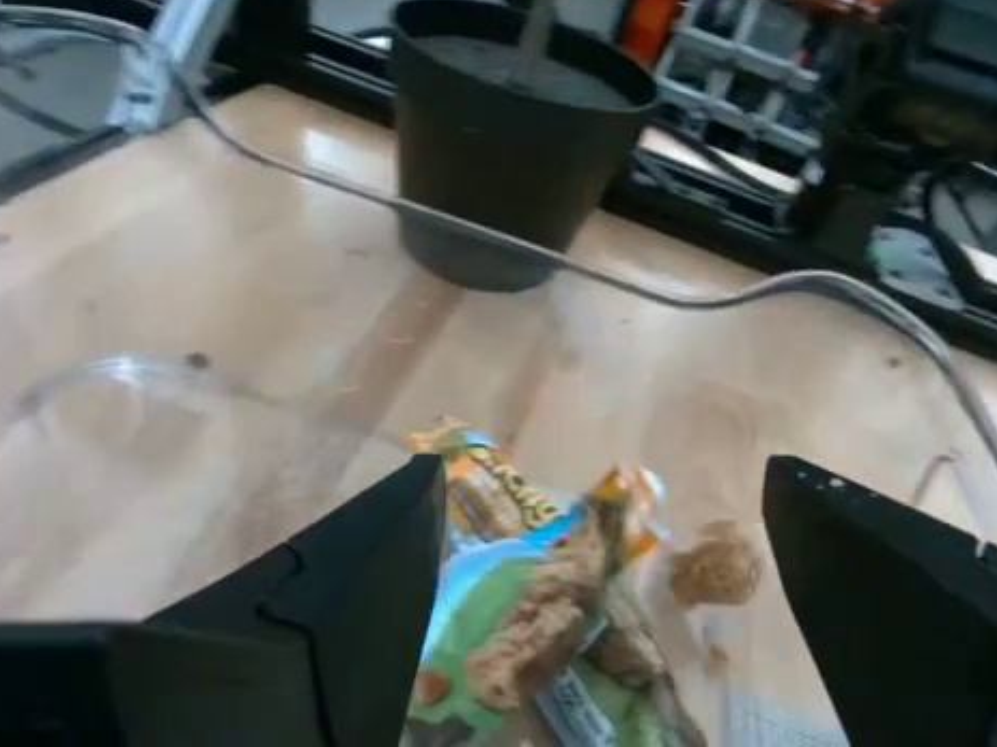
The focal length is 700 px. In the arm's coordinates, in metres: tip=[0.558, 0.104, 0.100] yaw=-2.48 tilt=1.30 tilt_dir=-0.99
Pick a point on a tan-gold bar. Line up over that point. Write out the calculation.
Tan-gold bar: pixel (524, 554)
Spot straight below the gripper: (516, 662)
Offset right in the picture ≈ 0.000 m
Offset up in the picture ≈ 0.026 m
Picture right, in the arm's axes = (cos(yaw), sin(yaw)) = (cos(-2.48), sin(-2.48)) = (-0.789, -0.614)
Picture up, in the arm's axes = (-sin(yaw), cos(yaw)) = (0.614, -0.789)
Move = offset right * picture right + offset up * picture up = 0.000 * (-0.789, -0.614) + 0.026 * (0.614, -0.789) = (0.016, -0.021) m
New position = tip + move = (0.558, 0.104) + (0.016, -0.021) = (0.574, 0.083) m
Distance to move = sqrt(0.016^2 + (-0.021)^2) = 0.026 m
Lined up to begin with (within 0.02 m)? 0.026 >= 0.02, so no
